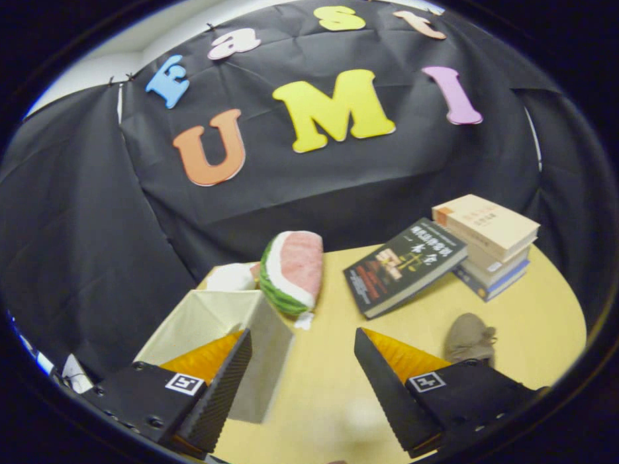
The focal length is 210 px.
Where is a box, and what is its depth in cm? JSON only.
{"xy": [212, 313], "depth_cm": 41.3}
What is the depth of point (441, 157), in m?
0.580
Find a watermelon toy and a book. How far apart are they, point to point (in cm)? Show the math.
Watermelon toy: at (292, 259), depth ≈ 49.4 cm
Book: at (424, 252), depth ≈ 41.2 cm
Gap in the image plane ≈ 28.9 cm
Depth gap = 49.4 − 41.2 = 8.2 cm
Straight-line distance = √(gap in the image plane² + depth gap²) = √(28.9² + 8.2²) = 30.0 cm
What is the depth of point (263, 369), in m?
0.285
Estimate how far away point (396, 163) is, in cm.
62.8
